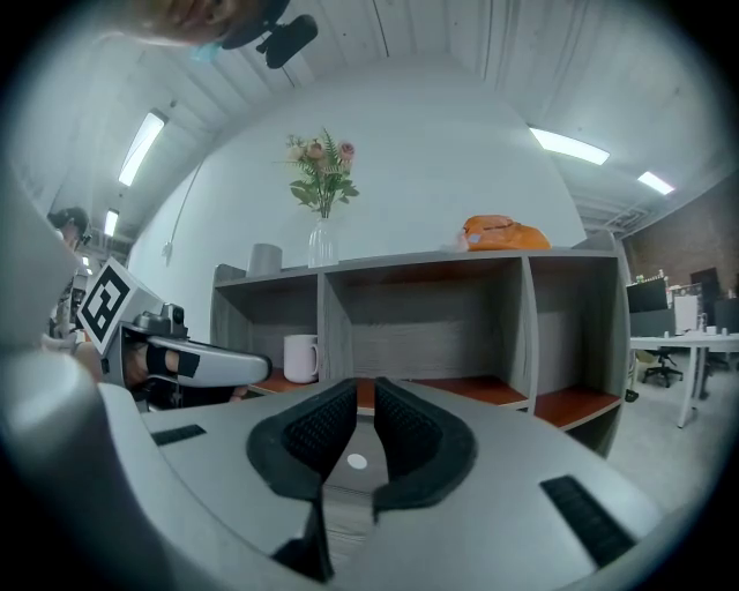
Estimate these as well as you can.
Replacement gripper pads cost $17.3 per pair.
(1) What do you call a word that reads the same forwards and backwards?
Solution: It's called a palindrome.
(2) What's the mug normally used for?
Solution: Drinking hot drinks
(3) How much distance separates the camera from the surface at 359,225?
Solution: about 42.2 centimeters
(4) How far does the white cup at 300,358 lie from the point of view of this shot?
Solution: about 31.9 centimeters
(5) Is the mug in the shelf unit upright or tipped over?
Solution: It's upright.
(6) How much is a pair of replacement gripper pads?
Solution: A pair costs $17.3.
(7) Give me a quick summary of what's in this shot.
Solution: A fisheye gripper view of a grey shelf unit with a mug inside and a vase of flowers, a grey cup and a crumpled orange item on top, with office desks off to the right.
